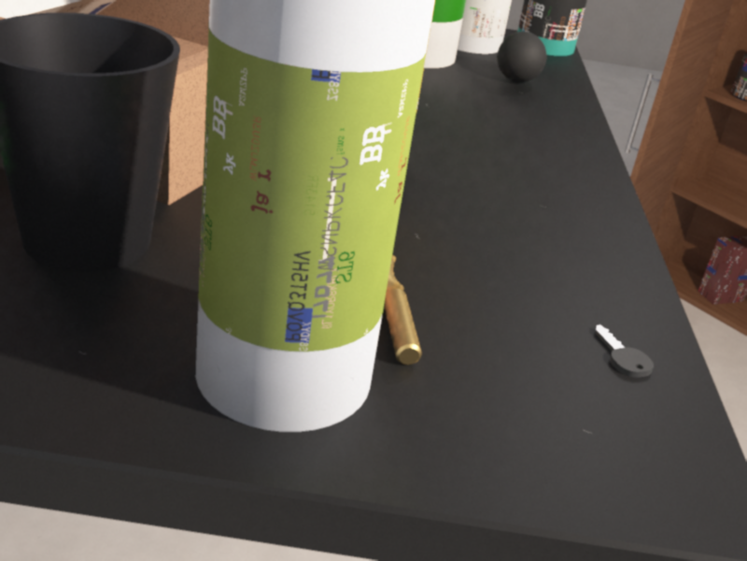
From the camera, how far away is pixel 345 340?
1.130 ft

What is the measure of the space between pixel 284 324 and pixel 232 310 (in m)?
0.021

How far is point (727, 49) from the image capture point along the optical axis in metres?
1.986

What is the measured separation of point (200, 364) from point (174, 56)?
0.474 feet

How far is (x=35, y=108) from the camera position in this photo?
0.382 m

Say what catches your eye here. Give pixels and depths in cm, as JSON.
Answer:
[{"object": "key", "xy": [626, 356], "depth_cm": 43.2}, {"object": "ball", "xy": [521, 56], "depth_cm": 75.6}]

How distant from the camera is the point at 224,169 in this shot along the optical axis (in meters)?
0.311

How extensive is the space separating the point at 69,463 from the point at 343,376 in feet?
0.353

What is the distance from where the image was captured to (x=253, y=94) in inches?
11.40

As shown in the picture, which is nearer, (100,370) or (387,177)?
(387,177)

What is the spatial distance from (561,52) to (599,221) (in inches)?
14.22

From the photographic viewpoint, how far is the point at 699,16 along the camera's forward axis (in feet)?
5.729

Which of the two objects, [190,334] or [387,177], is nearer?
[387,177]

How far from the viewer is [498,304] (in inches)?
18.23

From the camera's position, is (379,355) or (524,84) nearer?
(379,355)

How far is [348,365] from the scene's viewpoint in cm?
35.3

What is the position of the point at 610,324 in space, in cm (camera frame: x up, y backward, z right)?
(-2.3, -46.1, 12.2)

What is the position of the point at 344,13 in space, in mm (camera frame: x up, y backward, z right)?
(81, -272, -9)
